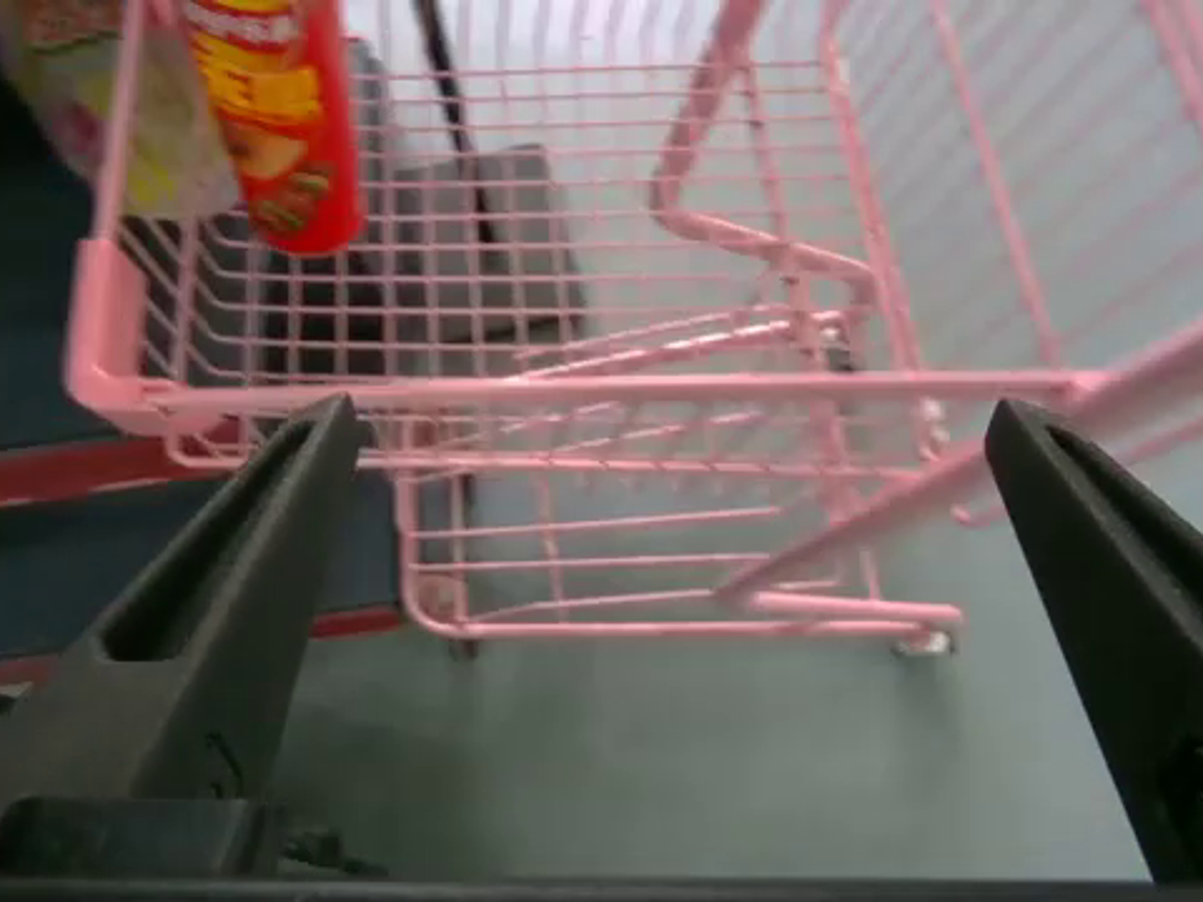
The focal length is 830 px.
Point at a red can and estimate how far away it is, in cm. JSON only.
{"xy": [266, 41], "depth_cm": 33.7}
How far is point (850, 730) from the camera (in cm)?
95.8
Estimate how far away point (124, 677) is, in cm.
7.2
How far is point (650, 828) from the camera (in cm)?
92.9
